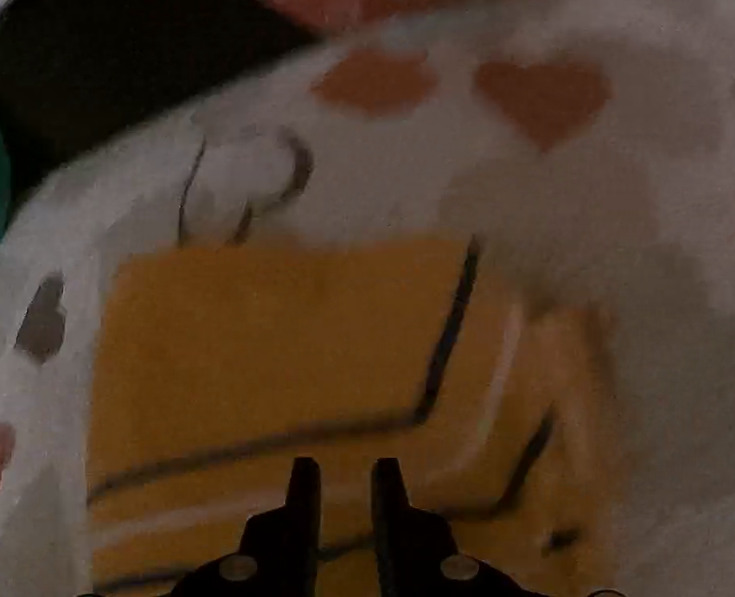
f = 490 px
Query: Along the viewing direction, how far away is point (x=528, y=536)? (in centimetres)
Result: 15.7
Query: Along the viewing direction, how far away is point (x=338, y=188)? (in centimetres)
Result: 29.2
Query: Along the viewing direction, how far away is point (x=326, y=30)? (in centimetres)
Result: 38.8
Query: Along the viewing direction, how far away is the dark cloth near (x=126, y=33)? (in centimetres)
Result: 36.4
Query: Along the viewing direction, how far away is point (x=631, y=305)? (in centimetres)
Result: 20.7
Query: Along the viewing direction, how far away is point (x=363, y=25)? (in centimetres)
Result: 38.5
